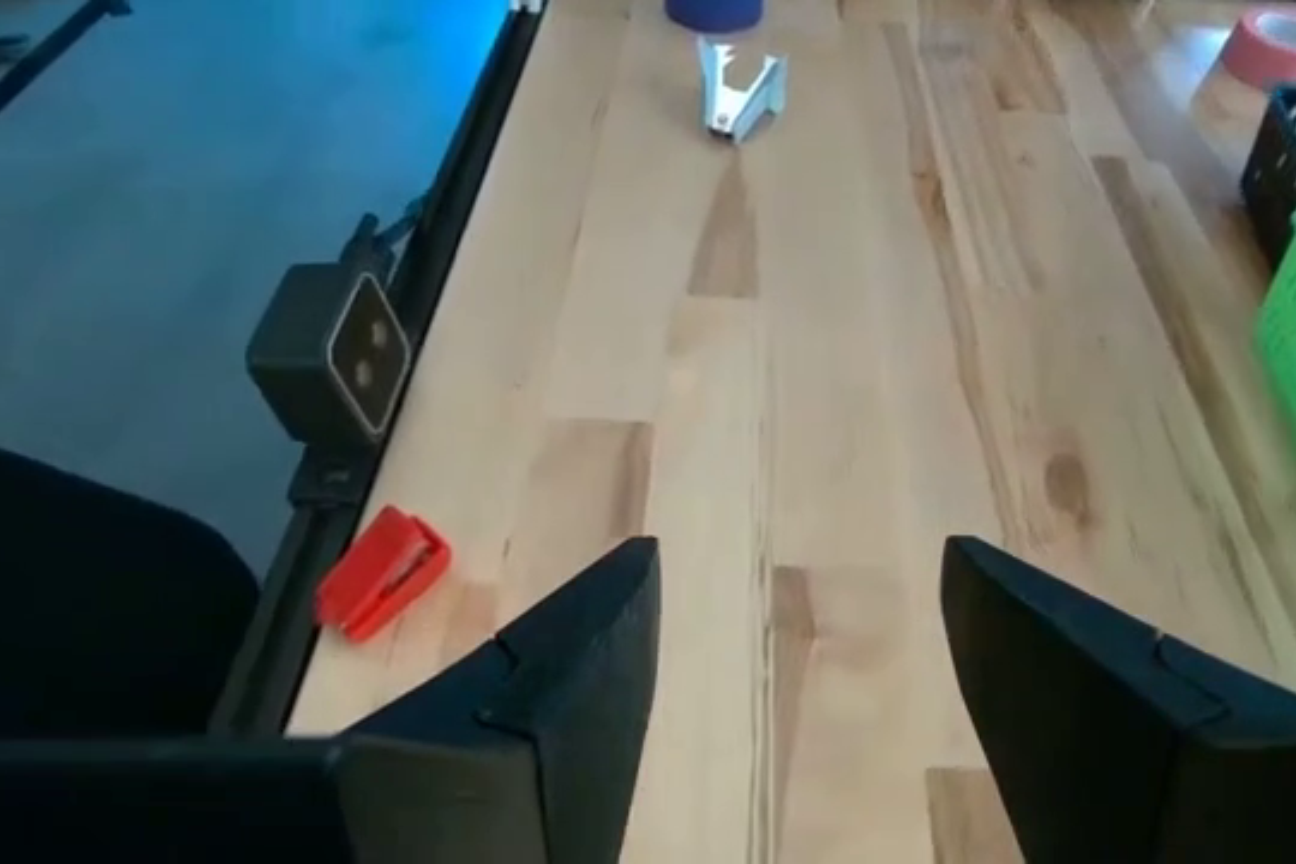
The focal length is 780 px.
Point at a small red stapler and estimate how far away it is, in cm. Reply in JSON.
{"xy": [387, 572], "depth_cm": 23.1}
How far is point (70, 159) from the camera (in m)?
1.71
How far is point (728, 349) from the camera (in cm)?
32.1
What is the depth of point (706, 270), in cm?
34.8
